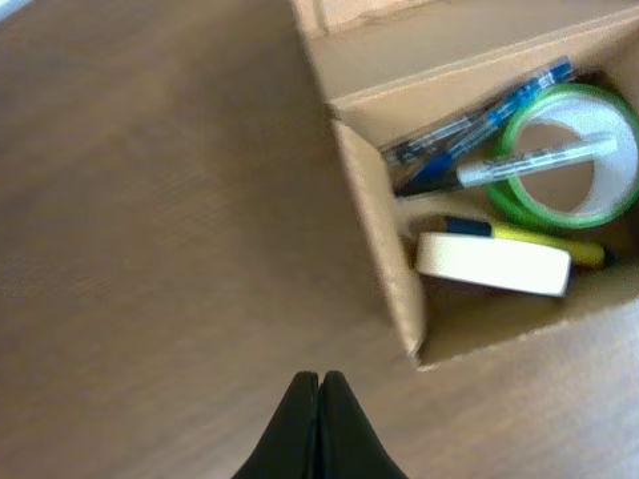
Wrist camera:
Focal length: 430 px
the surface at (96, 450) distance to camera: 13.5 inches
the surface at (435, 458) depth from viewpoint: 12.5 inches
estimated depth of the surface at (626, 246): 12.0 inches
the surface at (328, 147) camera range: 13.2 inches
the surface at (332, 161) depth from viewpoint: 13.2 inches
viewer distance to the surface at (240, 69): 13.7 inches
